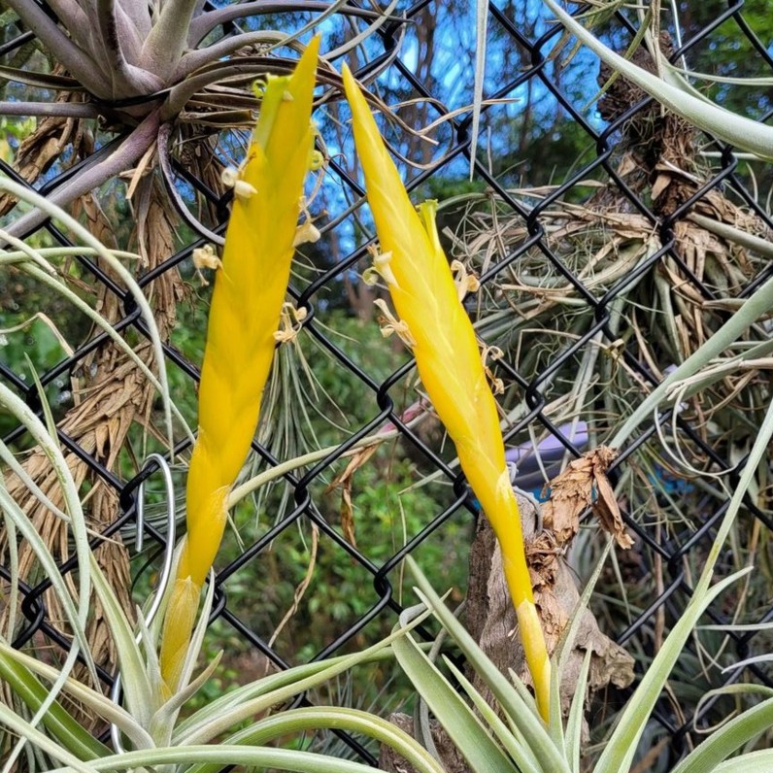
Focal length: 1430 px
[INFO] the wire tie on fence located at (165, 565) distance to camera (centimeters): 59.8
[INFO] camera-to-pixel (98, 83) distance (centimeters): 62.3
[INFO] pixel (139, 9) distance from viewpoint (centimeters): 63.1
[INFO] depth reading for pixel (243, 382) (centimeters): 52.0
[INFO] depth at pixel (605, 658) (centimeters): 68.1
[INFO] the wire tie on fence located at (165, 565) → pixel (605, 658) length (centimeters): 21.6
